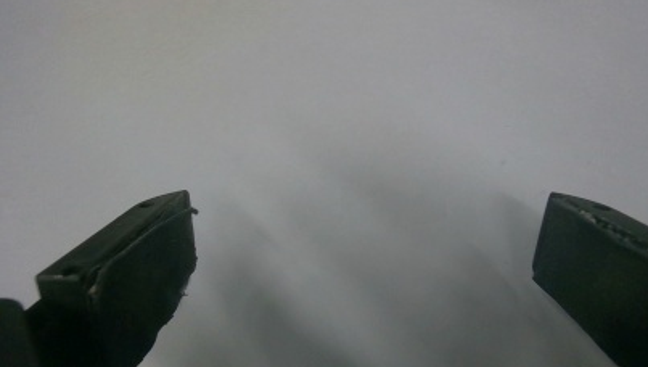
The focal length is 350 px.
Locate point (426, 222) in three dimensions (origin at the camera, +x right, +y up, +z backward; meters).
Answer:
(0.035, -0.013, -0.118)

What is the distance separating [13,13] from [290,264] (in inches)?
9.70

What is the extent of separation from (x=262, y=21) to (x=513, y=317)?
17.5cm

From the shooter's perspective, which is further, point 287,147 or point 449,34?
point 449,34

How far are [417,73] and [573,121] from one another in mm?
64

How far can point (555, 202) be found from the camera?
7.9 centimetres

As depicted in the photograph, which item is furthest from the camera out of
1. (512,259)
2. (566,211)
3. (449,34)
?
(449,34)

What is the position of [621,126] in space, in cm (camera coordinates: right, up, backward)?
(11.1, 2.1, -12.8)

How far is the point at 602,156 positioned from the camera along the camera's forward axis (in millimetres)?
123

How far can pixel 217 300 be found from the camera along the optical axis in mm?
113

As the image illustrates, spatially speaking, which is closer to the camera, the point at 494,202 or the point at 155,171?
the point at 494,202

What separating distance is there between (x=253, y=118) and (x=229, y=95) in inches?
0.77

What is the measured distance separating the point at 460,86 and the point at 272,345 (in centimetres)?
12.3

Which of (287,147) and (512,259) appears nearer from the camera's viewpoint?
(512,259)

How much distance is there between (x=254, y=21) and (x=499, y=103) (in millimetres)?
129

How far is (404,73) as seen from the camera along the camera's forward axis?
155 millimetres

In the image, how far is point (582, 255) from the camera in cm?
7.3

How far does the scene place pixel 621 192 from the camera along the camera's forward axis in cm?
11.5

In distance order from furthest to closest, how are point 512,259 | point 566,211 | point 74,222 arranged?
point 74,222 → point 512,259 → point 566,211

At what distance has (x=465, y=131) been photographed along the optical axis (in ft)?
0.443

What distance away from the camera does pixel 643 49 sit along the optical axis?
146 millimetres

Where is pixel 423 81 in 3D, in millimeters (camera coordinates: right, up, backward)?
(43, 44, -151)

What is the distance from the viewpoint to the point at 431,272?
109 millimetres
